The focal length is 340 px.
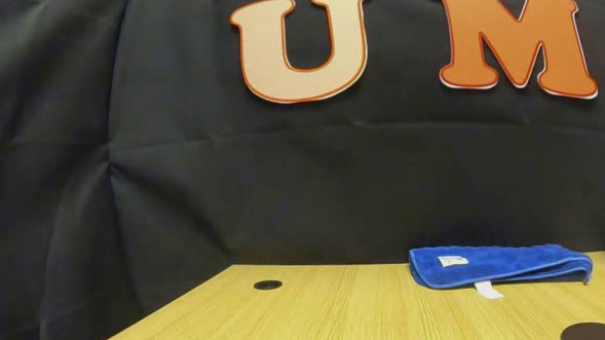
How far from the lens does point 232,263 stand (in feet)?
2.495

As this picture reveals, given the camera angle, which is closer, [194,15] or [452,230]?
[452,230]

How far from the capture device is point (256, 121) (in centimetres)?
71.0

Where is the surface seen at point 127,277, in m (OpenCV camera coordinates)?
(-0.432, 0.276, 0.680)

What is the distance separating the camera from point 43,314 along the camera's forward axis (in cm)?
41.7

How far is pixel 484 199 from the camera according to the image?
60.2 cm

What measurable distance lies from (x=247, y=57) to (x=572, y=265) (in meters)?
0.828

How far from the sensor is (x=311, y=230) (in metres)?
0.704

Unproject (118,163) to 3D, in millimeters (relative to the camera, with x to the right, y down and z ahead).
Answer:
(-436, -36, 701)

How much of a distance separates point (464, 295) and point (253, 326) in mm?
355

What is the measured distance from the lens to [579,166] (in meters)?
0.531

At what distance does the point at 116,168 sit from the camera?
700mm

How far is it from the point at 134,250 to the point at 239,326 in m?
0.438

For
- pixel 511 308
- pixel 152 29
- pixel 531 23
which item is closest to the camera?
pixel 511 308

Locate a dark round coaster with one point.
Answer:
(595, 339)

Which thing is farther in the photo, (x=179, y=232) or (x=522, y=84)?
(x=179, y=232)

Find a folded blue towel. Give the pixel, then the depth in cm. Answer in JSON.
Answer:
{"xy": [499, 263], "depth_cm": 51.8}

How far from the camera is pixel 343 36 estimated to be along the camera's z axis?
65.7cm

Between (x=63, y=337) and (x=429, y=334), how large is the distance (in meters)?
0.663
